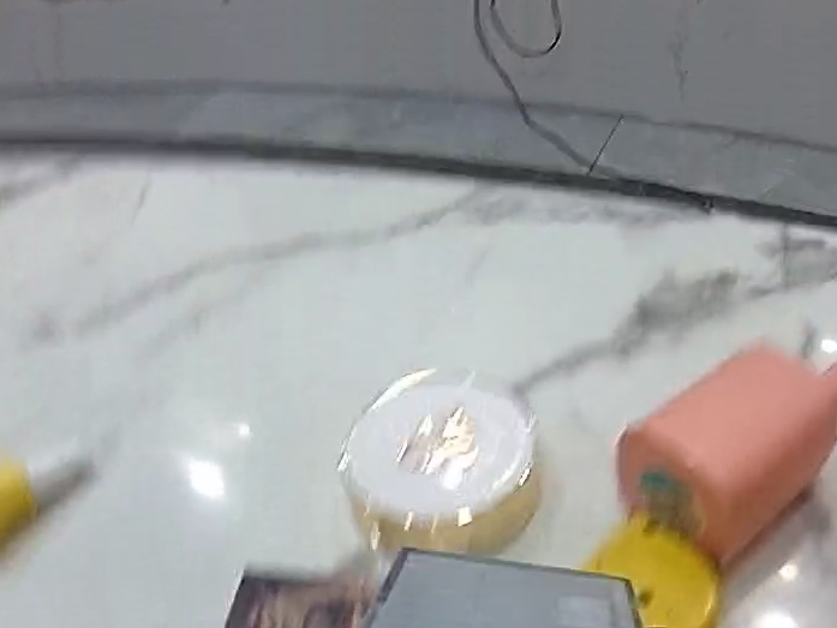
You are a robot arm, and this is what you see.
The pink pump bottle at (736, 449) wider than 3 cm? Yes
Without touching the camera, which way should the pink pump bottle at (736, 449) be moved sideways so that it's centred horizontally in the frame? Left
